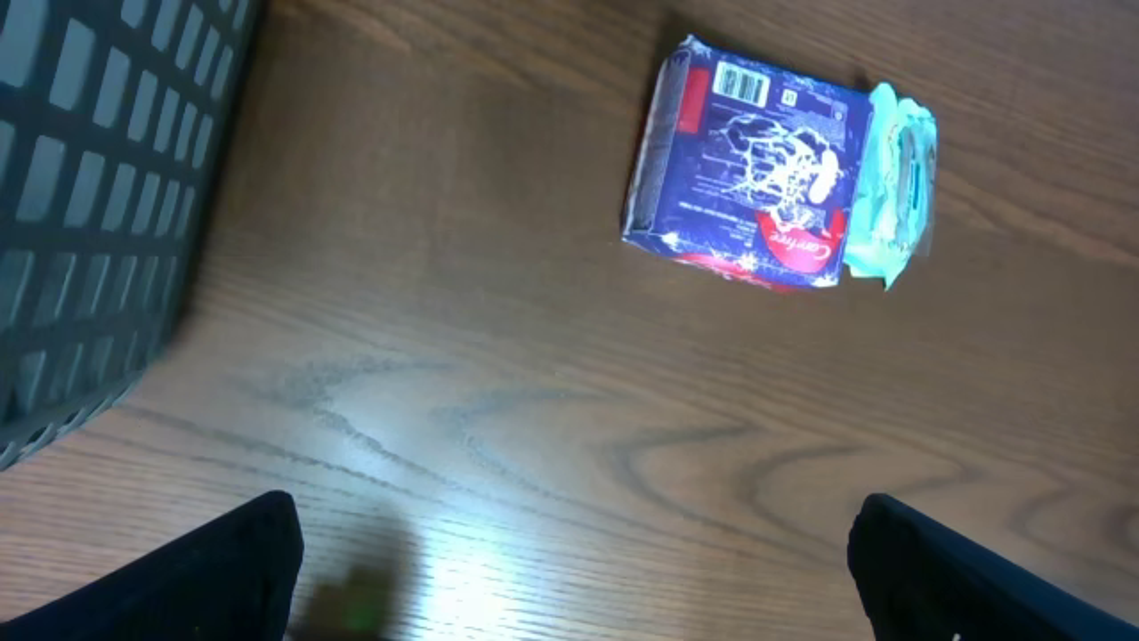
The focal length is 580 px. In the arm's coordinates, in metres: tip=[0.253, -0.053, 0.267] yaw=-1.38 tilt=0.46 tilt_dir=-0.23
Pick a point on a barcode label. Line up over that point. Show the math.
Barcode label: at (744, 86)
Where the gripper would land: (483, 357)
Offset right in the picture ≈ 0.142 m
Offset up in the picture ≈ 0.161 m
Picture right, in the arm's axes = (cos(yaw), sin(yaw)) = (cos(-1.38), sin(-1.38)) = (0.190, -0.982)
Picture up, in the arm's axes = (-sin(yaw), cos(yaw)) = (0.982, 0.190)
Move = offset right × picture right + offset up × picture up = 0.142 × (0.190, -0.982) + 0.161 × (0.982, 0.190) = (0.185, -0.109) m
Target = tip + move = (0.253, -0.053) + (0.185, -0.109) = (0.438, -0.162) m
Distance to move = √(0.185² + (-0.109)²) = 0.215 m
Lined up to begin with (within 0.02 m)? 0.215 ≥ 0.02, so no
